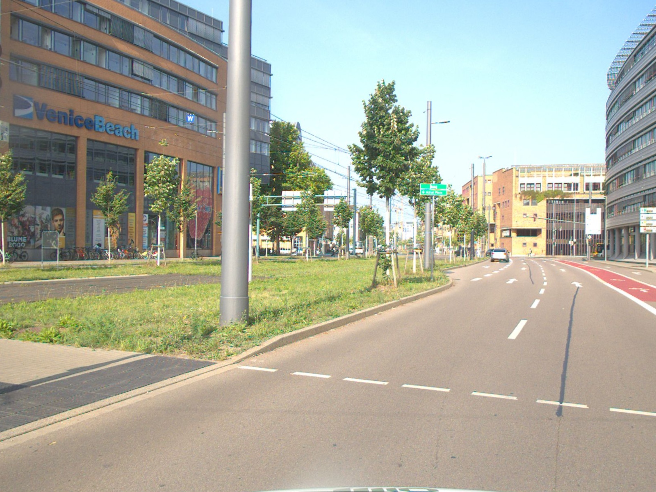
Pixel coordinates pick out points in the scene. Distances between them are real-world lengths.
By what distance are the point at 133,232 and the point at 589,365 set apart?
62180 mm

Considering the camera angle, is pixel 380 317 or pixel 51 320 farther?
pixel 380 317

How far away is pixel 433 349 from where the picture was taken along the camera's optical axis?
31.5 ft

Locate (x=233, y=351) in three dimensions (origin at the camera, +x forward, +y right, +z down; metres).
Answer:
(8.65, -1.22, 1.31)

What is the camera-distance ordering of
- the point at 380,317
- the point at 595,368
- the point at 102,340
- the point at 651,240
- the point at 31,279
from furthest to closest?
1. the point at 651,240
2. the point at 31,279
3. the point at 380,317
4. the point at 102,340
5. the point at 595,368

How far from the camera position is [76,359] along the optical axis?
8.08m

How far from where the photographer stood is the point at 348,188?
236ft

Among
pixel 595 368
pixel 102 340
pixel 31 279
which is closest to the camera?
pixel 595 368

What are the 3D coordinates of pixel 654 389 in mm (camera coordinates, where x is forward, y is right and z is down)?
(7246, 3627, 1518)

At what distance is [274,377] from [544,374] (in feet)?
10.8

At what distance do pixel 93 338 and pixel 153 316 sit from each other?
9.09 feet

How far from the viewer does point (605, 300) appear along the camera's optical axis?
1950 centimetres

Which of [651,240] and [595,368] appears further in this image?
[651,240]

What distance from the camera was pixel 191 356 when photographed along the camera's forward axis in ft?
27.9

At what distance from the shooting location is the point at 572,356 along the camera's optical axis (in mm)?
9395

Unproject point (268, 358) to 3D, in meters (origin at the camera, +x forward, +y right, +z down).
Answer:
(8.63, -0.77, 1.39)

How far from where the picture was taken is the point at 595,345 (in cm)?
1042

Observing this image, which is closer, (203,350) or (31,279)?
(203,350)

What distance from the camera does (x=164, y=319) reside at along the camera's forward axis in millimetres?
11366

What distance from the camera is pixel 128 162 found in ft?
216

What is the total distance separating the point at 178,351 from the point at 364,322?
4.58m

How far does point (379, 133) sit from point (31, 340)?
12.5 metres

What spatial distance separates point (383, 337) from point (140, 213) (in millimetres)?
59690
